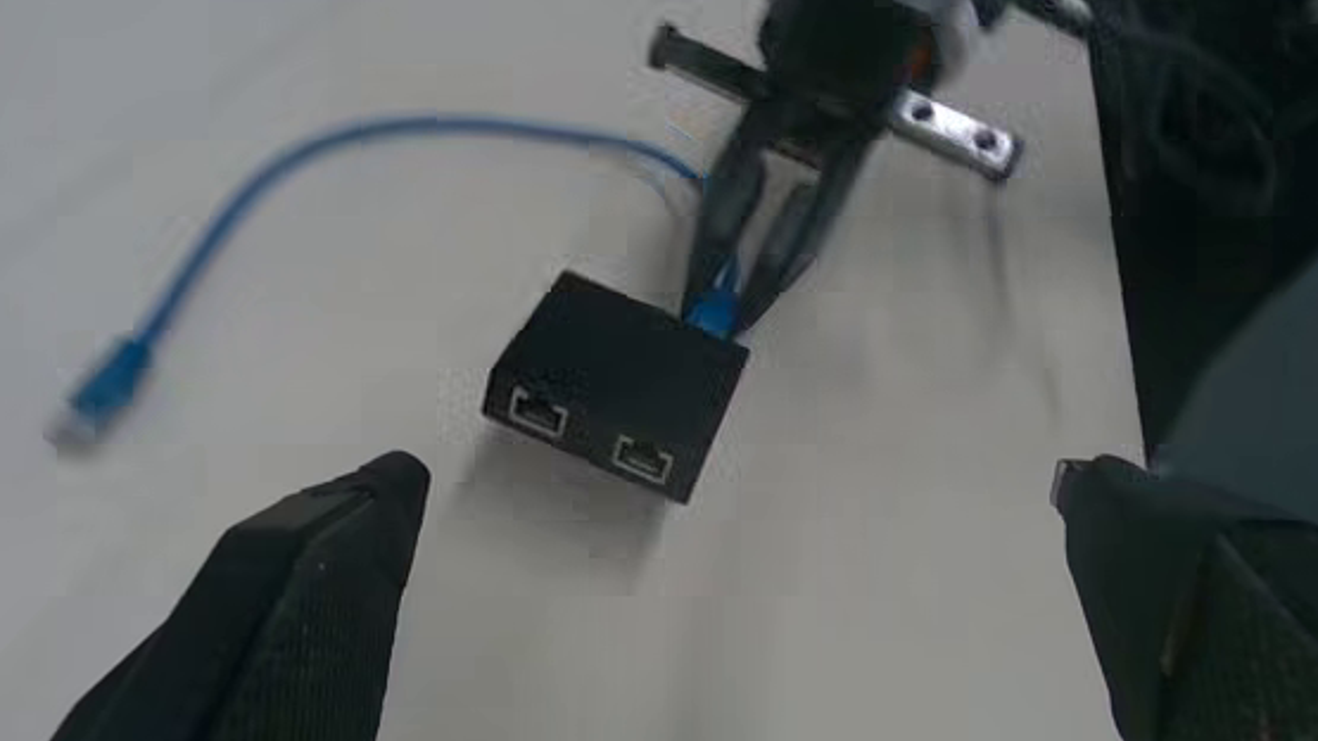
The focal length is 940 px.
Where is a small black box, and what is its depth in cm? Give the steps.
Pixel: (609, 381)
Edge pixels: (515, 337), (717, 427)
Apparent span = √((717 - 515)² + (427 - 337)²) = 221 px
Real span ≈ 5.8 cm
Depth = focal length × real span / apparent span = 940 × 5.8 / 221 = 24.7 cm
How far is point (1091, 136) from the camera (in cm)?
48.3
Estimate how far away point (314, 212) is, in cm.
34.5
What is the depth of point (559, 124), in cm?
40.9
